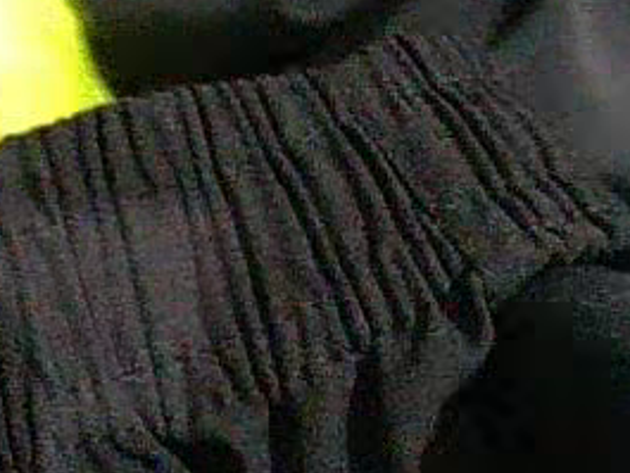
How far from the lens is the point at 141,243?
10.2cm

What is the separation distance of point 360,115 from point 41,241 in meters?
0.038

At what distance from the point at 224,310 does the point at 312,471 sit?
0.061ft

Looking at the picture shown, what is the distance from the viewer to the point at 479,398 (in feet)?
0.327

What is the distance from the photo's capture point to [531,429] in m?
0.095

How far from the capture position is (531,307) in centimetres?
10.0

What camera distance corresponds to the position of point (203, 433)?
0.096 m

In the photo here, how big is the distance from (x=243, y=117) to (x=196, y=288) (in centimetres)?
2.0

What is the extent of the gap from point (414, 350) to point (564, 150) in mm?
31

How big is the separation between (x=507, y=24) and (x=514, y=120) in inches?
0.65

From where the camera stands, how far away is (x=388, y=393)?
9.8 cm

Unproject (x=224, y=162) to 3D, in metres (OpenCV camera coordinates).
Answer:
(-0.010, -0.008, 0.105)

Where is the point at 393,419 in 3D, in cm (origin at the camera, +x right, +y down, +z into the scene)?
(0.7, 1.8, 9.7)

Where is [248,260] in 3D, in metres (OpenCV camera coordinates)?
(-0.007, 0.003, 0.103)

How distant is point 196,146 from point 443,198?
0.027 metres

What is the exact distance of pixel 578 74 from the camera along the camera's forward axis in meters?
0.124

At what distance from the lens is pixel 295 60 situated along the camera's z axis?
0.118 m

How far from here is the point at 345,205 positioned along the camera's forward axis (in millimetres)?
105
